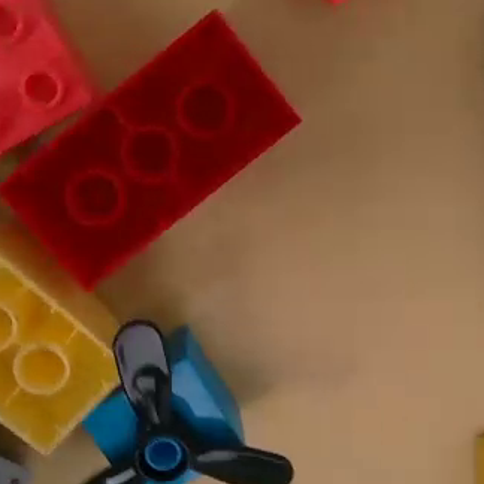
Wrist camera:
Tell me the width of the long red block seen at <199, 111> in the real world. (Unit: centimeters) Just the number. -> 3.3
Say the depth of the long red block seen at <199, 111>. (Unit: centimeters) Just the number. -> 13.9
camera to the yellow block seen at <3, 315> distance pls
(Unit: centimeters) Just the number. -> 14.4
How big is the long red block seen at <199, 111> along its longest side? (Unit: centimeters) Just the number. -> 6.6
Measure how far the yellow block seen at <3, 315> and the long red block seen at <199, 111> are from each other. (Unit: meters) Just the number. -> 0.070
